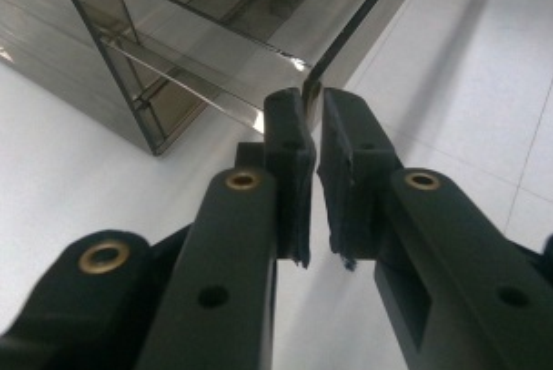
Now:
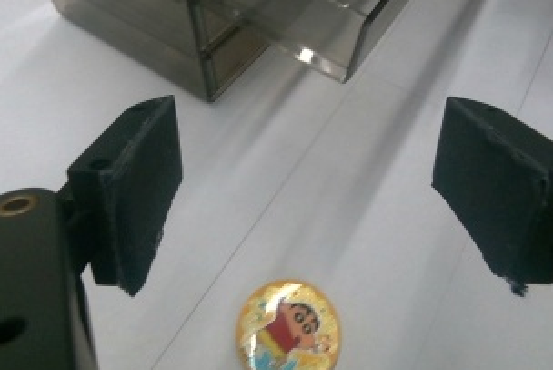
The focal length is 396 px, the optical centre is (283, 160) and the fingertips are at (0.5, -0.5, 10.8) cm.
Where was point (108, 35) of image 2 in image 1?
[39, 78]
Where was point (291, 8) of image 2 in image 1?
[233, 54]
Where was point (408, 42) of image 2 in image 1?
[394, 68]
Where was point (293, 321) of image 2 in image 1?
out of view
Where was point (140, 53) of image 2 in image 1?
[75, 99]
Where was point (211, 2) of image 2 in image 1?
[131, 46]
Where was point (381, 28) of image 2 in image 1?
[349, 64]
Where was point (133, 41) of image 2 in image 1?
[63, 86]
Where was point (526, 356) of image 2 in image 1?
out of view
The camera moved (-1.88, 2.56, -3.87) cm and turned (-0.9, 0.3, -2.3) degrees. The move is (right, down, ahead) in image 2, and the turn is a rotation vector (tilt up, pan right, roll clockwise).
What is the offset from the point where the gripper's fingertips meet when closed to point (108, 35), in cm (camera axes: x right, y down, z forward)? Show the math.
Match in image 1: (39, 78)
Lens distortion: small
Corrected for the turn = (39, 78) rotated by (0.9, -0.3, 2.3) degrees = (39, 61)
Parallax in x = 39 − 108 = -69 px
Pixels from centre = 39 − 283 = -244 px
Depth = (focal length × move right − pixels from centre × move ahead) / parallax = (396 × (-1.88) − (-244) × (-3.87)) / (-69) = (-744.48 − 944.28) / (-69) = -1688.76 / (-69) = 24.5 cm
Right of the camera = (x − centre x) × depth / focal length = (108 − 283) × 24.5 / 396 = -10.8 cm
Down from the camera = (y − centre y) × depth / focal length = (35 − 160) × 24.5 / 396 = -7.7 cm
Offset = (right, down, depth) − fingertips = (-10.8, -7.7, 24.5) − (0.5, -0.5, 10.8) = (-11.3, -7.2, 13.7) cm
Would the fingertips close on that exact spot? no
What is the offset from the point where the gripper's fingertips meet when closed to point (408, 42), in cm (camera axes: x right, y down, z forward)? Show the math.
Match in image 1: (394, 68)
Lens distortion: small
Corrected for the turn = (394, 68) rotated by (0.9, -0.3, 2.3) degrees = (396, 66)
Parallax in y = 66 − 42 = 24 px
Pixels from centre = 66 − 160 = -94 px
Depth = (focal length × move down − pixels from centre × move ahead) / parallax = (396 × 2.56 − (-94) × (-3.87)) / 24 = (1013.76 − 363.78) / 24 = 649.98 / 24 = 27.1 cm
Right of the camera = (x − centre x) × depth / focal length = (408 − 283) × 27.1 / 396 = 8.6 cm
Down from the camera = (y − centre y) × depth / focal length = (42 − 160) × 27.1 / 396 = -8.1 cm
Offset = (right, down, depth) − fingertips = (8.6, -8.1, 27.1) − (0.5, -0.5, 10.8) = (8.1, -7.6, 16.3) cm
Would the fingertips close on that exact spot? no
